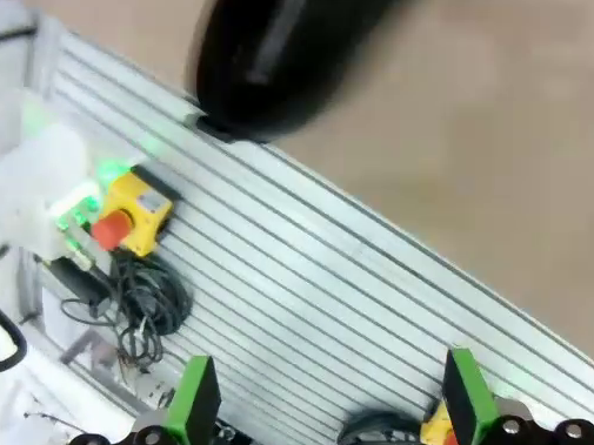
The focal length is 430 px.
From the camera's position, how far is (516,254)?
0.835 feet

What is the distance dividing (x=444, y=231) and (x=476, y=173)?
0.047m

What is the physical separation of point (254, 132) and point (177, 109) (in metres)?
0.310

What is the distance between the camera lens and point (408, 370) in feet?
1.702

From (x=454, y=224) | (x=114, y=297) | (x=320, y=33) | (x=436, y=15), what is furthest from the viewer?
(x=114, y=297)

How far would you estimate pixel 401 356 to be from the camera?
51.2 centimetres

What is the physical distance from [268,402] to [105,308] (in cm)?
31.5

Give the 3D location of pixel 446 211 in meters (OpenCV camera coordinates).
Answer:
(0.095, -0.007, 0.261)

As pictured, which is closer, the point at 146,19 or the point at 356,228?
the point at 146,19

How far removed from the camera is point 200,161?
0.487 meters

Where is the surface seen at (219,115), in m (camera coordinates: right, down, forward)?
(-0.034, -0.047, 0.182)

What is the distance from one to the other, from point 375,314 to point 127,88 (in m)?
0.407

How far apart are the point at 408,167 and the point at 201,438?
202mm

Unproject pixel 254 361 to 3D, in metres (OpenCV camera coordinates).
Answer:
(-0.066, 0.210, 0.624)

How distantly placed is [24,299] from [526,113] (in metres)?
0.949

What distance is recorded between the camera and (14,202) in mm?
427

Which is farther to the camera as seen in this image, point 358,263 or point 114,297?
point 114,297

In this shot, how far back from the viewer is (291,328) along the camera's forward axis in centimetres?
56.0

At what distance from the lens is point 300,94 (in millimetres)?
183

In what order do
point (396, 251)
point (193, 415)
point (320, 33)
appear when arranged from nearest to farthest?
point (193, 415) → point (320, 33) → point (396, 251)

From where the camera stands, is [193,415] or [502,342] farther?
[502,342]

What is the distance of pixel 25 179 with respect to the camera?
17.57 inches

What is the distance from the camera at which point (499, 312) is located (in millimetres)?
431
